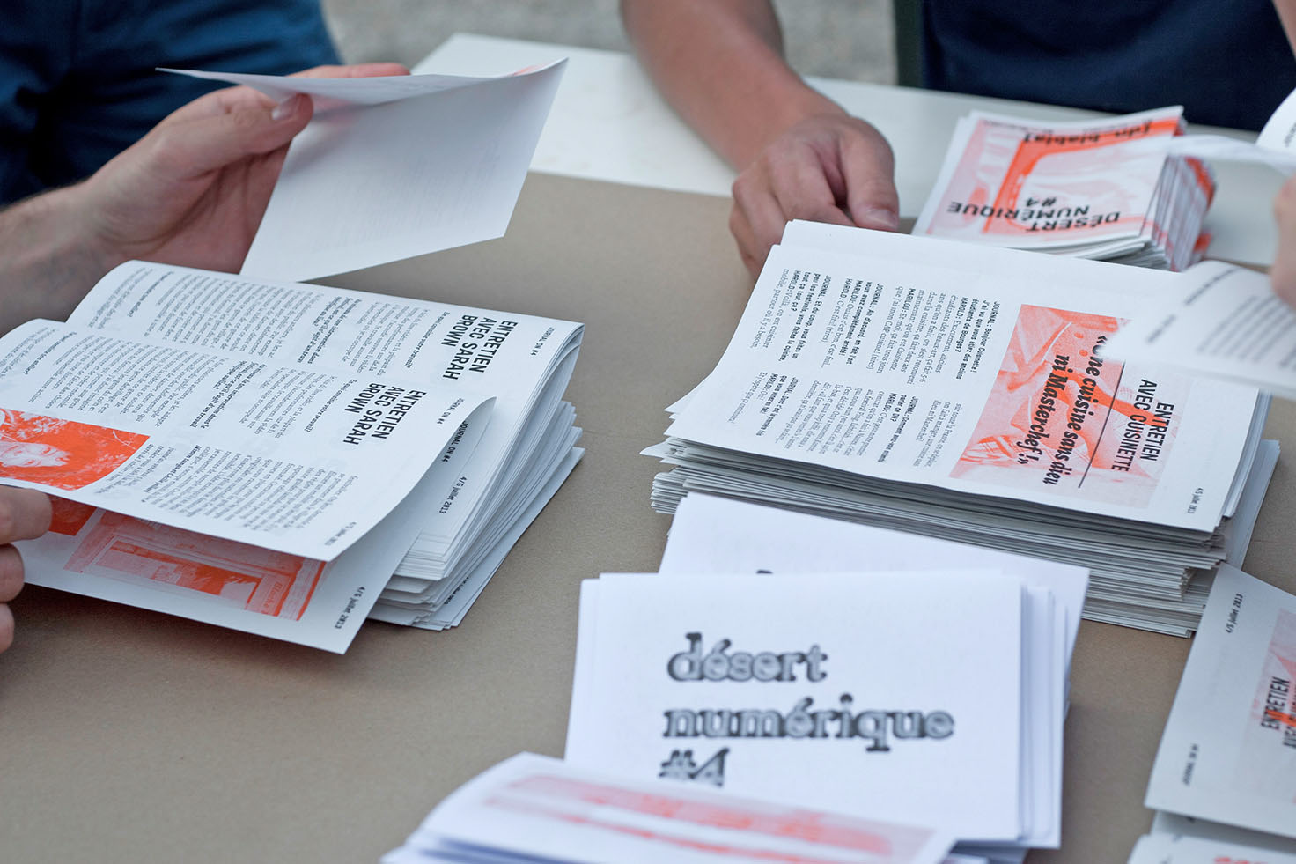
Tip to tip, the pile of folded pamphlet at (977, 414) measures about 21 cm.
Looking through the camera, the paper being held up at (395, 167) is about 79 cm away.
